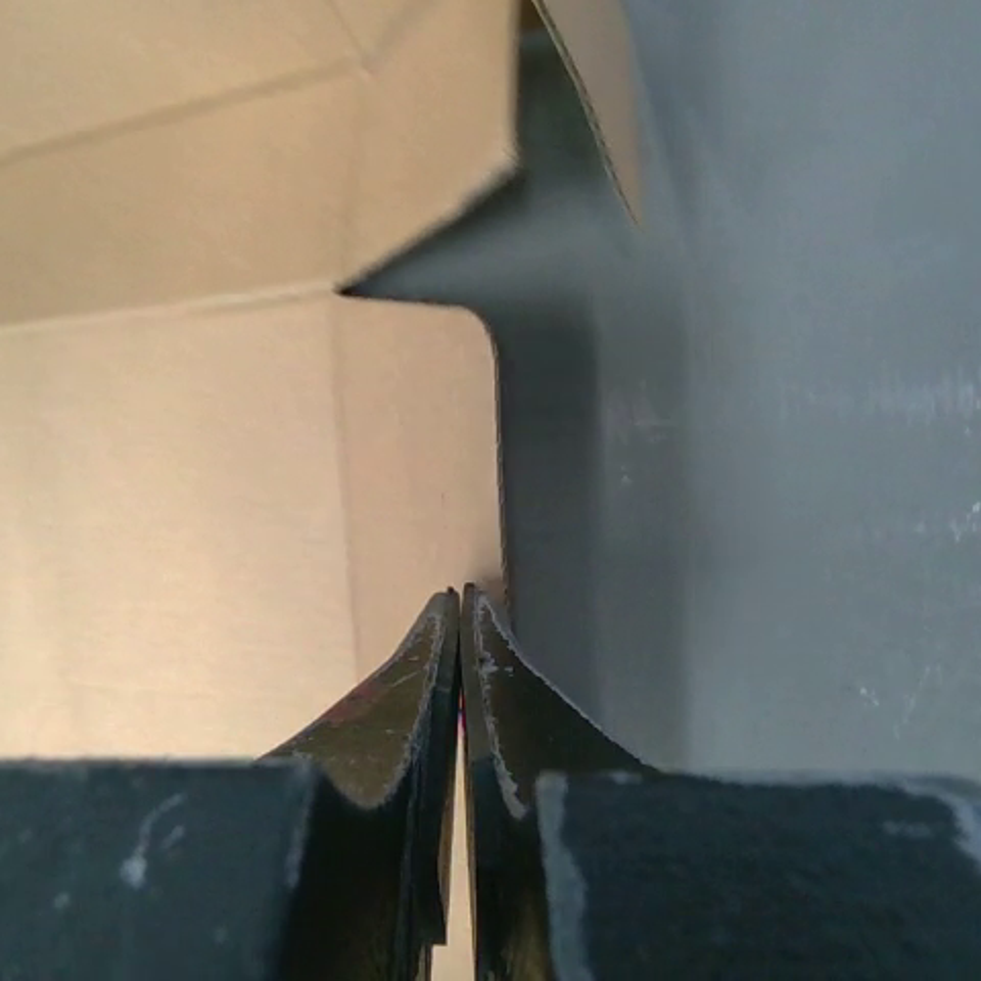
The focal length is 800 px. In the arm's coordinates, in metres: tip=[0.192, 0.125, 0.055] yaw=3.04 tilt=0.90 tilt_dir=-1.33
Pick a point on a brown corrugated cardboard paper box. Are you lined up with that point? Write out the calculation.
Brown corrugated cardboard paper box: pixel (158, 485)
Where the gripper would land if lowered straight down: (539, 575)
Offset right in the picture ≈ -0.107 m
Offset up in the picture ≈ 0.019 m
Picture right, in the arm's axes = (cos(yaw), sin(yaw)) = (cos(3.04), sin(3.04)) = (-0.995, 0.101)
Picture up, in the arm's axes = (-sin(yaw), cos(yaw)) = (-0.101, -0.995)
Move = offset right * picture right + offset up * picture up = -0.107 * (-0.995, 0.101) + 0.019 * (-0.101, -0.995) = (0.105, -0.030) m
Goal = tip + move = (0.192, 0.125) + (0.105, -0.030) = (0.297, 0.095) m
Distance to move = sqrt(0.105^2 + (-0.030)^2) = 0.109 m
Lined up (within 0.02 m)? 0.109 >= 0.02, so no
